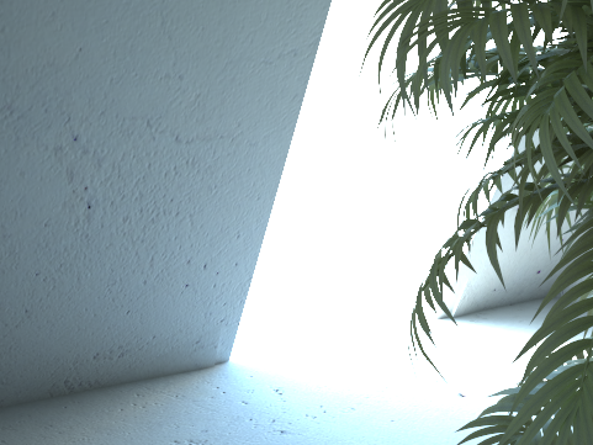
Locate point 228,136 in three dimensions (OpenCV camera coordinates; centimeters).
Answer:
(-15, -19, 241)

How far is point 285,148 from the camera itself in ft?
8.22

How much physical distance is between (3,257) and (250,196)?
55 cm

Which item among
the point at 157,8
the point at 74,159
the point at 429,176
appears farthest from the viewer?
the point at 429,176

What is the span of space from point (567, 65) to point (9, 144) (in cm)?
140

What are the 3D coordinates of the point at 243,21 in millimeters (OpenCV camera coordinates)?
(-105, -400, 2178)

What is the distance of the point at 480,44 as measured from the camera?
922 millimetres

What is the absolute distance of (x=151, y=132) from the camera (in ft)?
7.60

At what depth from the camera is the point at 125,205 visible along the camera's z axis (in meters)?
2.45

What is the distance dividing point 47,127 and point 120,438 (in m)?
0.78

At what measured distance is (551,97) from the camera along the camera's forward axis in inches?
42.2

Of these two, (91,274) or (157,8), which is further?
(91,274)

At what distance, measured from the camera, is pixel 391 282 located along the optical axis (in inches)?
140

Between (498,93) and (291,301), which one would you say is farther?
(291,301)

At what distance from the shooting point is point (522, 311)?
3.36 m

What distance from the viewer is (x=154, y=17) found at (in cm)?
210

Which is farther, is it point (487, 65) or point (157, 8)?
point (157, 8)

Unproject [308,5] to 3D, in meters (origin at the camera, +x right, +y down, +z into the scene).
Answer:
(0.02, -0.44, 2.21)

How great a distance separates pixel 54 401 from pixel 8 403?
109 millimetres

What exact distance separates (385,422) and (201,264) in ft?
1.91

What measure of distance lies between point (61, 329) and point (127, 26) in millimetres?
898

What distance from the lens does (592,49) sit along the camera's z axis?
3.84ft

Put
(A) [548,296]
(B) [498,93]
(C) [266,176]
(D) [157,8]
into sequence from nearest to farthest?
(A) [548,296], (B) [498,93], (D) [157,8], (C) [266,176]
